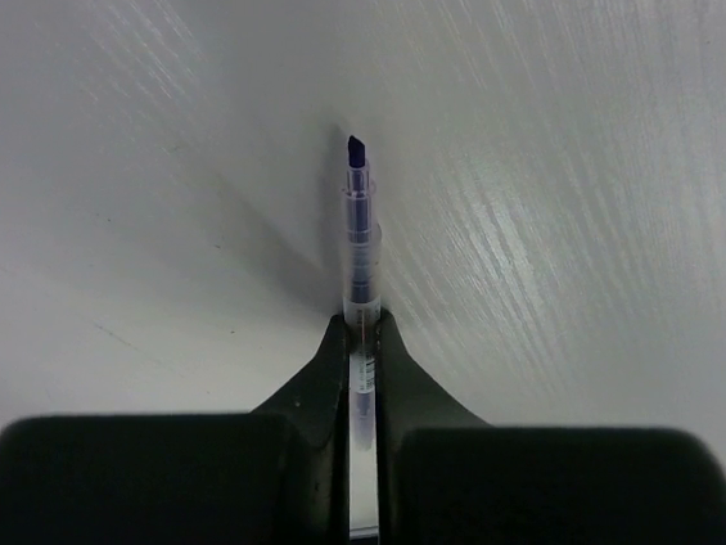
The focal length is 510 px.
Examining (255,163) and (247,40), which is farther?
(255,163)

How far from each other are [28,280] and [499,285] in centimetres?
13.2

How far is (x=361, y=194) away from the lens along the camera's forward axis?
0.363ft

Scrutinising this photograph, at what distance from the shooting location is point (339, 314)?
146 mm

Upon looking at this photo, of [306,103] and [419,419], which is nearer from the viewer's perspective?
[419,419]

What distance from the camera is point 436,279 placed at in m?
0.137

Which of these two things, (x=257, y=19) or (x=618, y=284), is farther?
(x=618, y=284)

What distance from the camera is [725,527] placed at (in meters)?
0.031

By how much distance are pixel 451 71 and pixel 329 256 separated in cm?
5.7

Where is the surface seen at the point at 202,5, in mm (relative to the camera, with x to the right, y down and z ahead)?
(-27, -45, 84)

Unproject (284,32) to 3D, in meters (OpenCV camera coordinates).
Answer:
(-0.014, -0.042, 0.087)

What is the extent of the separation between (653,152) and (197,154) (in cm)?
9.6

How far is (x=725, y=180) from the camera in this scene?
0.356 ft

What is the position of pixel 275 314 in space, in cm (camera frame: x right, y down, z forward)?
(-2.6, 1.2, 15.1)

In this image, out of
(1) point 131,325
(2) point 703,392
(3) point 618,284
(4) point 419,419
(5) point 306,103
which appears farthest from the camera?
(2) point 703,392

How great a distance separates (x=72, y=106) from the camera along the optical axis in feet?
0.326

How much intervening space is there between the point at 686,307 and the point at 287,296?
0.378 ft

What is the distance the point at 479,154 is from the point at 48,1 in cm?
8.4

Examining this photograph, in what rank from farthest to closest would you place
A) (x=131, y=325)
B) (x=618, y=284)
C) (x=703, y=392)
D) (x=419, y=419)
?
(x=703, y=392) > (x=131, y=325) > (x=618, y=284) > (x=419, y=419)

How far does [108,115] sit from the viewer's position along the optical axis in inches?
3.96

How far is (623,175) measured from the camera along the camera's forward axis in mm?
108

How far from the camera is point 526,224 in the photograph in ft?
0.396

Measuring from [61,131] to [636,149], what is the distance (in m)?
0.120
